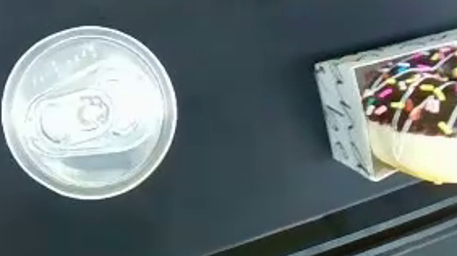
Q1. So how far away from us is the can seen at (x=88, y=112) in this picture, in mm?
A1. Roughly 283 millimetres.

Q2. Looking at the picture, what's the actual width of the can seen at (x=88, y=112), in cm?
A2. Roughly 9 centimetres.

